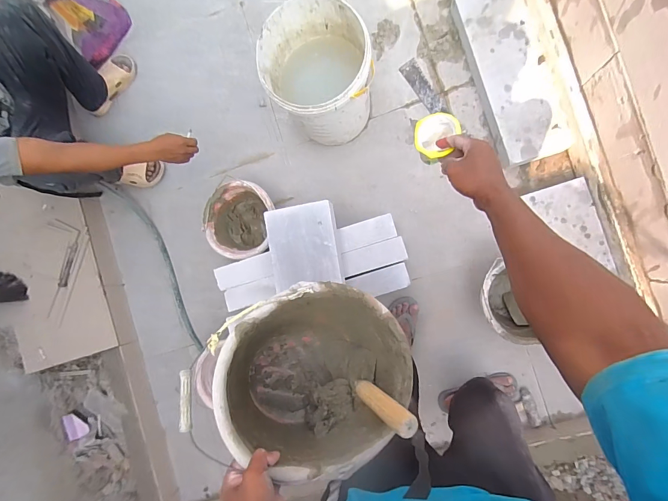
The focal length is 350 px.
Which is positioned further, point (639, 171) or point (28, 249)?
point (28, 249)

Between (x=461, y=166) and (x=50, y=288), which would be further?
(x=50, y=288)

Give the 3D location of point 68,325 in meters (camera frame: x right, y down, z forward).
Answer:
(-0.986, 0.282, 1.322)

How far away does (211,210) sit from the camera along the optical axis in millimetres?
1189

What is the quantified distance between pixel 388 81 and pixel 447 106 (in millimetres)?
227

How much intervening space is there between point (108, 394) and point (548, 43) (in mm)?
2000

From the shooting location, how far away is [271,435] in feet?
1.814

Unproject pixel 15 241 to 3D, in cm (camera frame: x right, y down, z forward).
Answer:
(-121.6, -3.2, 137.1)

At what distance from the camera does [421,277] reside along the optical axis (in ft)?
3.994

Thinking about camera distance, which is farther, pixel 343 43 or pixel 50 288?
pixel 50 288

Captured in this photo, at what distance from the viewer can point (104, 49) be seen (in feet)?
4.565

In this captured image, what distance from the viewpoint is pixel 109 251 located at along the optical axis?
4.432 feet

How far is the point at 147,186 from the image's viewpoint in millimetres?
1359

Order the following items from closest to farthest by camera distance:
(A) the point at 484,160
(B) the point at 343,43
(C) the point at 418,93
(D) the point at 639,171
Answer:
(A) the point at 484,160 < (D) the point at 639,171 < (B) the point at 343,43 < (C) the point at 418,93

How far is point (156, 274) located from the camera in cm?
141.2

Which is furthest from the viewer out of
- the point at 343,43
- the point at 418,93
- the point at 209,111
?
the point at 209,111

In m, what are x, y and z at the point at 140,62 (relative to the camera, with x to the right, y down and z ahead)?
(-0.748, -0.723, 1.390)

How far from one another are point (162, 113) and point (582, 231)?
5.023ft

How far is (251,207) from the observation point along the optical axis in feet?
4.185

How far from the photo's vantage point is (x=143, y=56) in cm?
139.4

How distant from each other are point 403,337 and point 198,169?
108.4 centimetres

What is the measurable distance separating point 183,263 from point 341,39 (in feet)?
3.072

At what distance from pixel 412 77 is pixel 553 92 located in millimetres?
450
